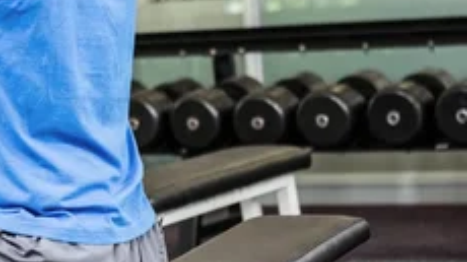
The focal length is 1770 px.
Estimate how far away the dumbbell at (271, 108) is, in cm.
582.0
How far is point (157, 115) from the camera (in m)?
5.99
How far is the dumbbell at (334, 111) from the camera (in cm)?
570.7
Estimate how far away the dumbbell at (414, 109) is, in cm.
560.5
